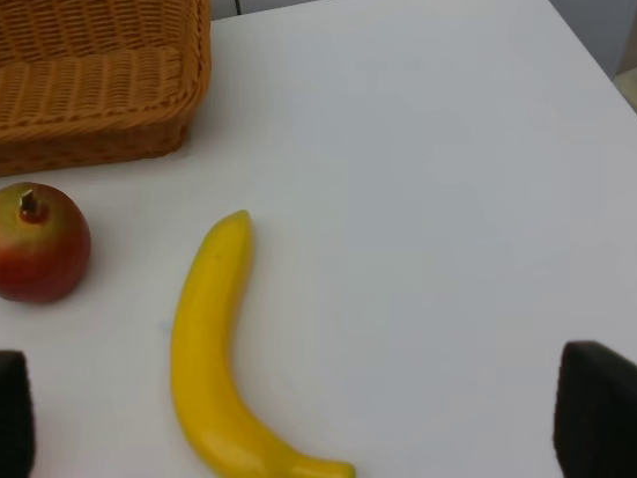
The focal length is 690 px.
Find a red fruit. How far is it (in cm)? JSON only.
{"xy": [27, 243], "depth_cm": 41.1}
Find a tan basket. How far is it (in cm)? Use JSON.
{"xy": [56, 74], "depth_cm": 62.4}
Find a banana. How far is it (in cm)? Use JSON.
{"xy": [210, 362], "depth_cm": 38.7}
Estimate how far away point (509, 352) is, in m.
0.396
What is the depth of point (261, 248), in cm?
46.8
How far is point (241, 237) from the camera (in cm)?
44.7
